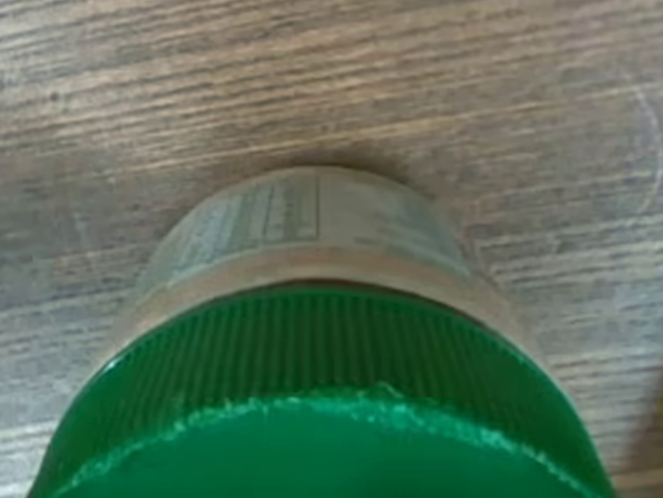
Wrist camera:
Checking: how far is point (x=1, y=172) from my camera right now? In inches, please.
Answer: 5.6 inches
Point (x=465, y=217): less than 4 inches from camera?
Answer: no
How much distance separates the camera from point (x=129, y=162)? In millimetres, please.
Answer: 142 millimetres
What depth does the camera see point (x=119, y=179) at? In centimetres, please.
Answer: 14.3 centimetres
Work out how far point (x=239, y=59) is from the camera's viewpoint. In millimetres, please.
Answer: 137 millimetres
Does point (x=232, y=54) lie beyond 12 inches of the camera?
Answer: no
